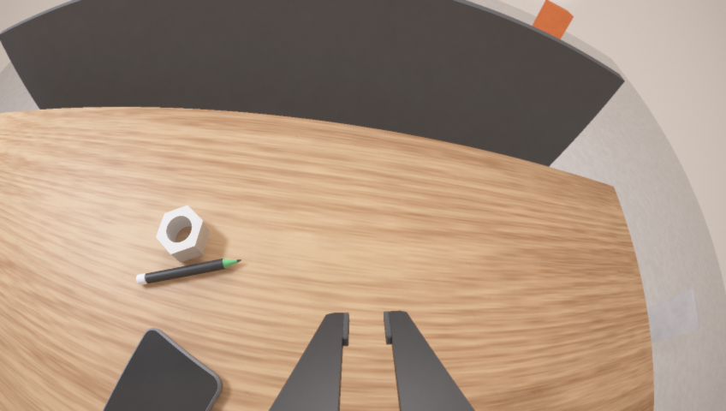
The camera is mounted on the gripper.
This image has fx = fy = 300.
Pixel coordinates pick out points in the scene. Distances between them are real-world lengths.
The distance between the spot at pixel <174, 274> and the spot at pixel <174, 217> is 4.7 centimeters.
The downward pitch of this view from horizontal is 59 degrees.
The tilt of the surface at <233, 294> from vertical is 90 degrees.
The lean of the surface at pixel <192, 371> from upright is 90 degrees.
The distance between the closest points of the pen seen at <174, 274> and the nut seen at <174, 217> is 0.6 centimeters.
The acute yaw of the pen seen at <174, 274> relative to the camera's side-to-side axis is 18 degrees.
